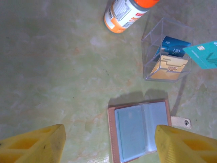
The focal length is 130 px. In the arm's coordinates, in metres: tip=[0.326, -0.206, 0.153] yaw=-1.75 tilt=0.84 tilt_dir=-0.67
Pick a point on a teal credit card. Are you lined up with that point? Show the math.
Teal credit card: pixel (203, 54)
Where the gripper would land if lowered straight down: (70, 114)
Gap right in the image ≈ 0.209 m
Gap up in the image ≈ 0.108 m
Image right, in the arm's axes = (cos(yaw), sin(yaw)) = (cos(-1.75), sin(-1.75)) = (-0.178, -0.984)
Image up, in the arm's axes = (-sin(yaw), cos(yaw)) = (0.984, -0.178)
Move = gap right · image right + gap up · image up = 0.209 · (-0.178, -0.984) + 0.108 · (0.984, -0.178) = (0.069, -0.225) m
New position = tip + move = (0.326, -0.206) + (0.069, -0.225) = (0.395, -0.431) m
Length of the move = √(0.069² + (-0.225)²) = 0.235 m
Lined up (within 0.02 m)? 0.235 ≥ 0.02, so no
